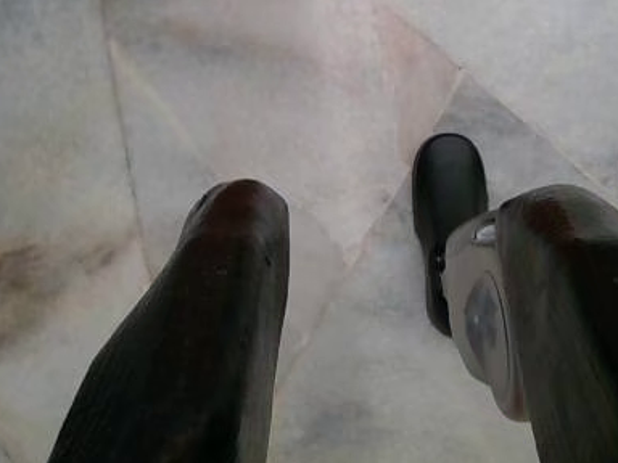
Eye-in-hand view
> I'm checking: pixel (488, 460) further than 40 cm from the camera? Answer yes or no.
yes
> What's the depth of pixel (240, 274) in this frame (cm)?
7 cm
> How much distance lies between pixel (572, 76) and pixel (488, 460), point to point (cm)?
39 cm
